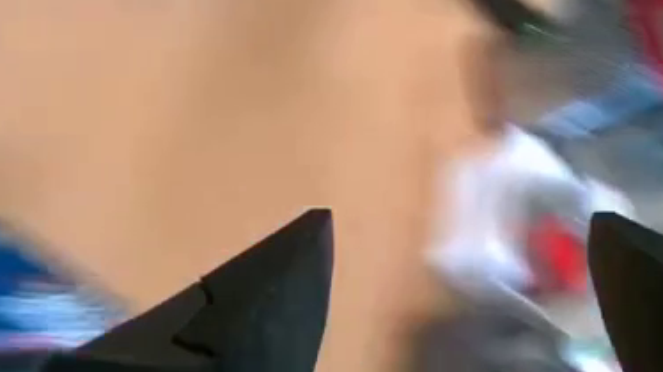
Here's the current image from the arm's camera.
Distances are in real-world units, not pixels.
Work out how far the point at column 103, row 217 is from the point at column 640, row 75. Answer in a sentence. I'd say 47.8 cm.
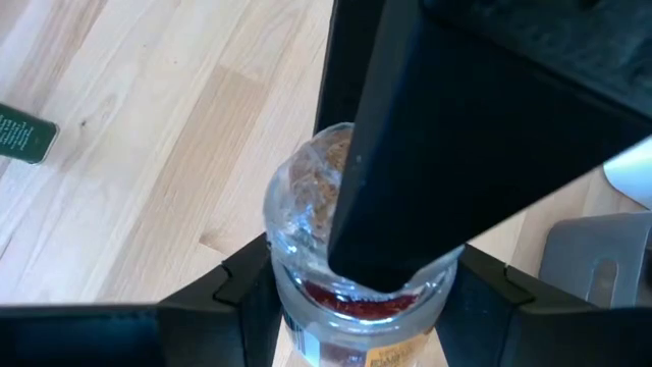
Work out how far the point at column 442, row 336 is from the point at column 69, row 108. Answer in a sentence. I'd say 28.4 cm.
